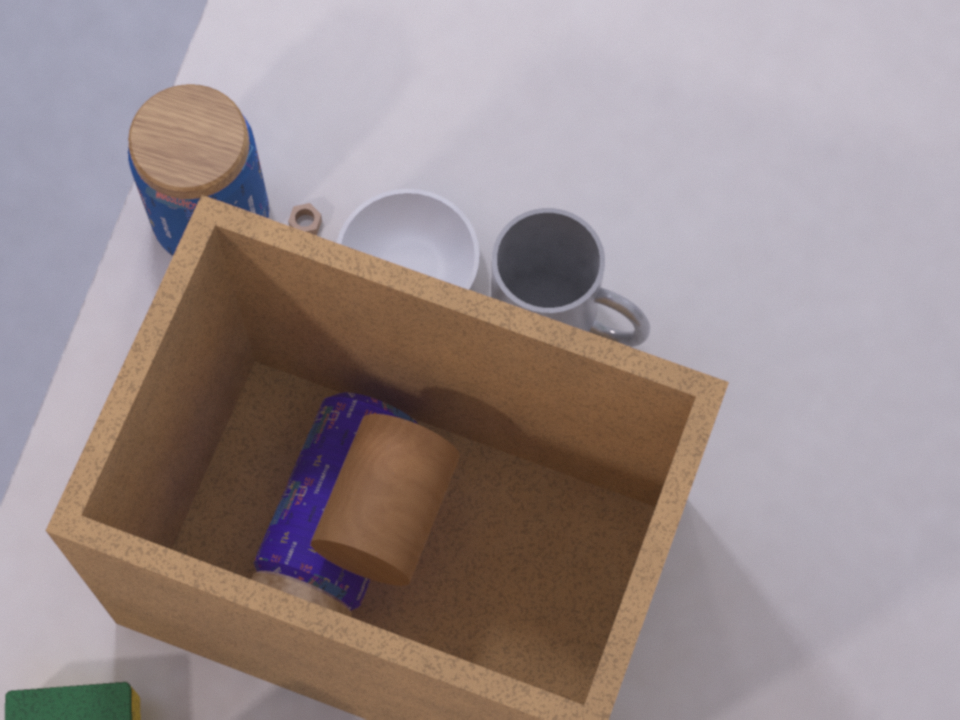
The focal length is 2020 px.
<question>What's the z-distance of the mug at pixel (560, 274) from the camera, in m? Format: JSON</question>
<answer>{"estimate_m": 1.31}</answer>
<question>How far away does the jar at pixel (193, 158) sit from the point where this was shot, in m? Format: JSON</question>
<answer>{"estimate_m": 1.21}</answer>
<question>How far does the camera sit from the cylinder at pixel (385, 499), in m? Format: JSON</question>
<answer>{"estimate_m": 1.13}</answer>
